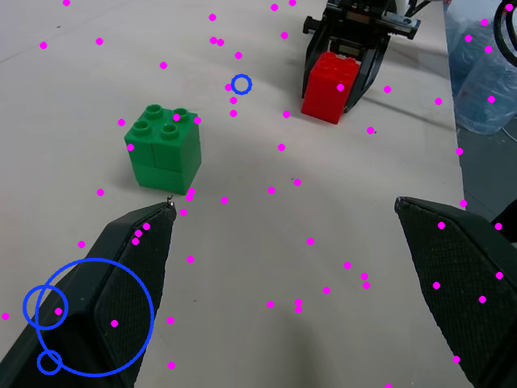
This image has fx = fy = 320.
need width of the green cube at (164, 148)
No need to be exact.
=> About 4cm across.
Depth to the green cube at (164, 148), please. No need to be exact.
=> I'd estimate 16cm.
